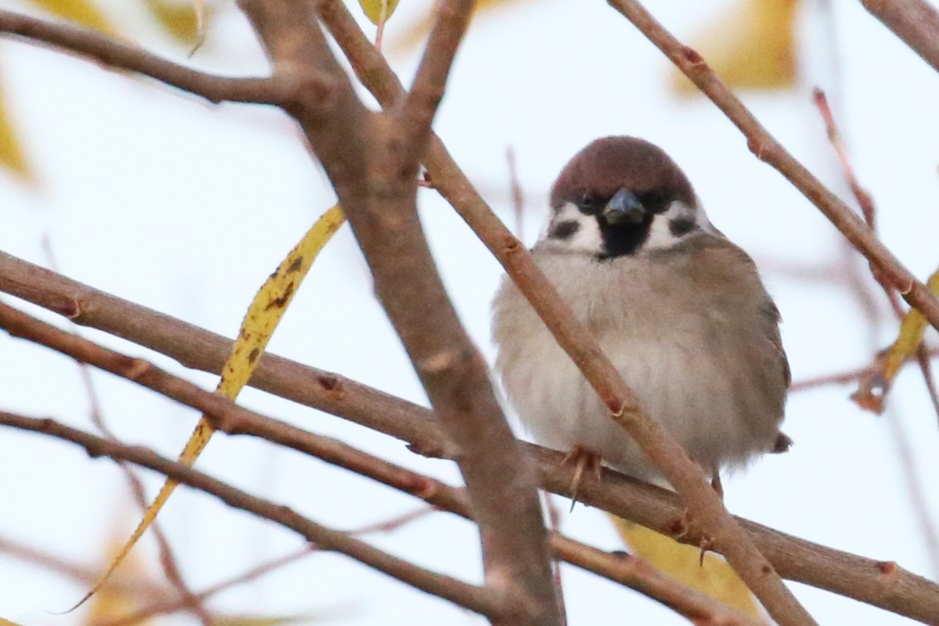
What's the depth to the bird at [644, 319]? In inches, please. Approx. 15.3 inches.
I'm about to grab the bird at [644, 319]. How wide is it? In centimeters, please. Approx. 4.9 centimeters.
